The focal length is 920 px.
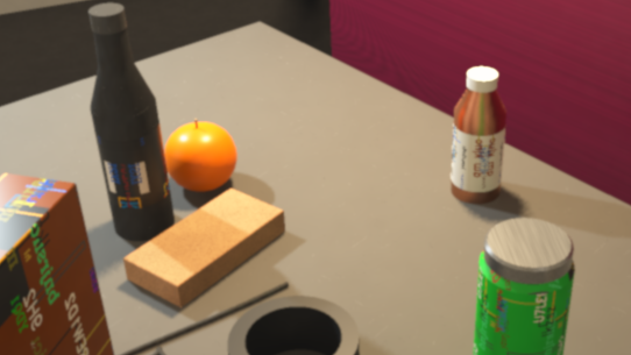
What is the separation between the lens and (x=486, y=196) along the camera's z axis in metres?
0.947

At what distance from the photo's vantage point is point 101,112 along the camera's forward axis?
85.3 centimetres

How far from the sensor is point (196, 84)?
3.978ft

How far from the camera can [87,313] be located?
2.208 feet

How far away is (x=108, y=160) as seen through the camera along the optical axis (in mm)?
879

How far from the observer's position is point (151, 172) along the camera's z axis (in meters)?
0.891

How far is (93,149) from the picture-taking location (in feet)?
3.547

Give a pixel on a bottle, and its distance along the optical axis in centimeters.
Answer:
[128,133], 86.0 centimeters

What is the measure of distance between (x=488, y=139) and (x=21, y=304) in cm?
49.2

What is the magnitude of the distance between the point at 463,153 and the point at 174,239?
0.981 feet

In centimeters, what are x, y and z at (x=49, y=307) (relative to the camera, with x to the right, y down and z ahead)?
(-17.6, 8.6, 62.3)

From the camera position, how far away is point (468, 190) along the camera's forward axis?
945 mm

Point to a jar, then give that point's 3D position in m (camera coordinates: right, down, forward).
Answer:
[522, 318], at (0.145, 0.099, 0.638)

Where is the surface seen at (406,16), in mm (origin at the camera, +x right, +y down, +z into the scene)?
(133, -233, 1331)

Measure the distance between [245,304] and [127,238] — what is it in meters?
0.165
